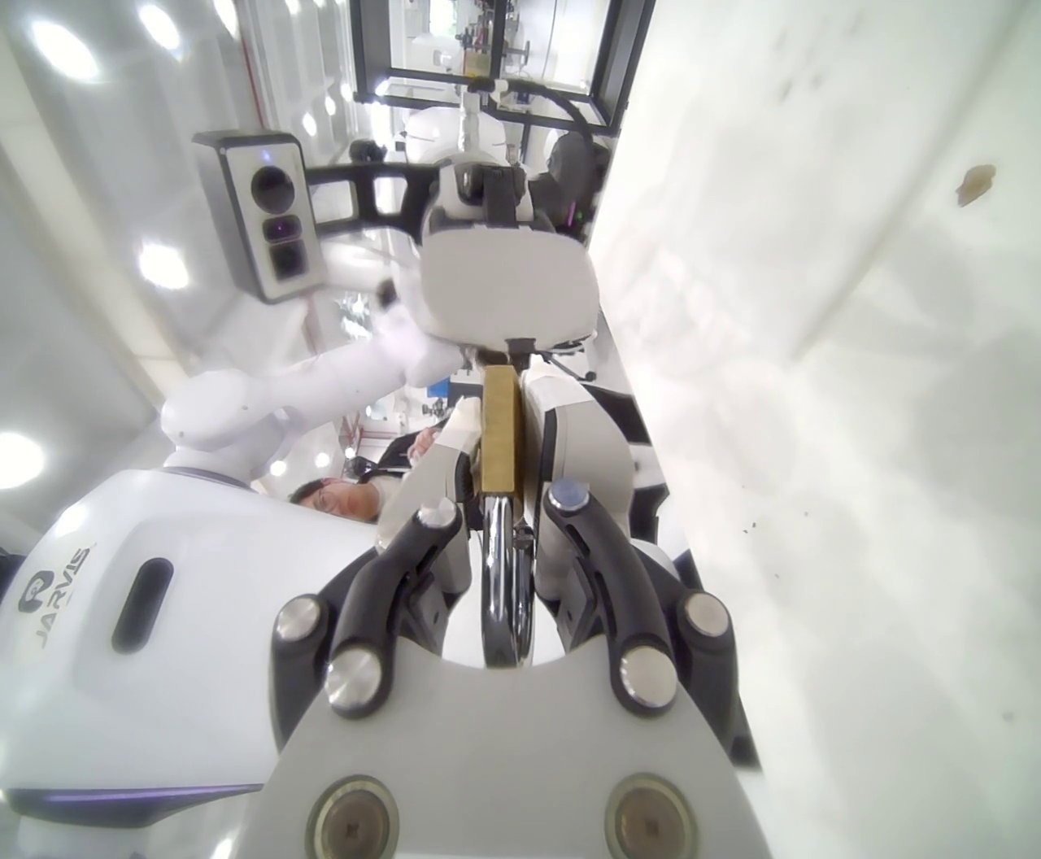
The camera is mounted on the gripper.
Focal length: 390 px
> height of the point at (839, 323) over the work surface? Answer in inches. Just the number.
0
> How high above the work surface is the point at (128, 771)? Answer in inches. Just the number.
15
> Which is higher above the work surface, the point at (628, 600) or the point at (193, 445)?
point at (193, 445)
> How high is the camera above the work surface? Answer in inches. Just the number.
7
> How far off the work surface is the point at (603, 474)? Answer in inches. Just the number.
6
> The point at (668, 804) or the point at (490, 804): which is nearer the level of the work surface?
point at (668, 804)
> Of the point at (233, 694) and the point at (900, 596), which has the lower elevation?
point at (900, 596)
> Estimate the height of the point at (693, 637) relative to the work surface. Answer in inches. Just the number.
5
